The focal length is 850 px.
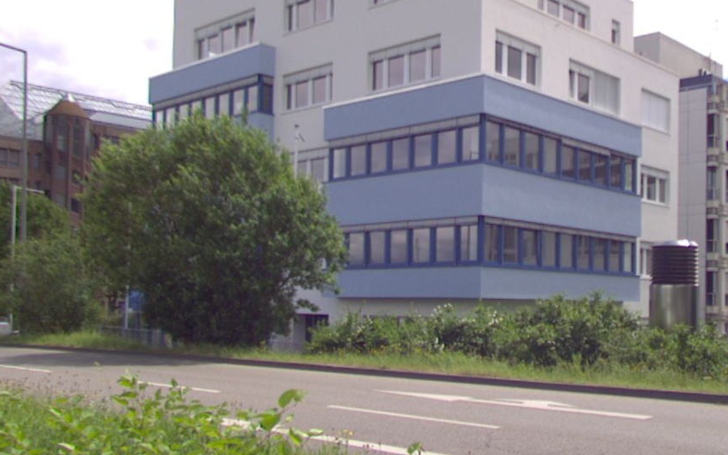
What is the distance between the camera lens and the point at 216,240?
2158 centimetres

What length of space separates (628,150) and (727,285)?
24.1 metres

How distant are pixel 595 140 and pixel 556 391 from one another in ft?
81.4

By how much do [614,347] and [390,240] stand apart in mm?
15069

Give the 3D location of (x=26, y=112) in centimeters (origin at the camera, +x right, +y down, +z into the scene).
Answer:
(-1143, -378, 3125)

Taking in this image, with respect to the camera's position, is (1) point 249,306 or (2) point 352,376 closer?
(2) point 352,376

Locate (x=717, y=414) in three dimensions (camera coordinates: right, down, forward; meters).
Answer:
(4.34, 2.23, 9.94)

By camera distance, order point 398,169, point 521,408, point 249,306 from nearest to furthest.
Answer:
1. point 521,408
2. point 249,306
3. point 398,169

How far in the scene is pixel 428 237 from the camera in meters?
34.0

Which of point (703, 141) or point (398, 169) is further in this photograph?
point (703, 141)

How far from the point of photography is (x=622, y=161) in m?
37.6

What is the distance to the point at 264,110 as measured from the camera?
4232 centimetres

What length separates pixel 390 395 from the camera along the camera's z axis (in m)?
12.9

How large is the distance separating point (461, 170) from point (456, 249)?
286cm

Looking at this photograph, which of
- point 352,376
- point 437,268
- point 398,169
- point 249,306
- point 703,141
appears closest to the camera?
point 352,376

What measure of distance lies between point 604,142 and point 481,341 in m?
16.6

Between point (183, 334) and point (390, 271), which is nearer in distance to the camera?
point (183, 334)

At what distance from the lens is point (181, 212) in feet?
71.2

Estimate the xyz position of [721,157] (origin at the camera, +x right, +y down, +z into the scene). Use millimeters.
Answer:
(24359, -4698, 55821)

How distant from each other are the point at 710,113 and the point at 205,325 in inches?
1759

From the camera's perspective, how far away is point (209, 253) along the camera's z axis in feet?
68.2

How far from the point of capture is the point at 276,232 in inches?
860

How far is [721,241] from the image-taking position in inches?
2185
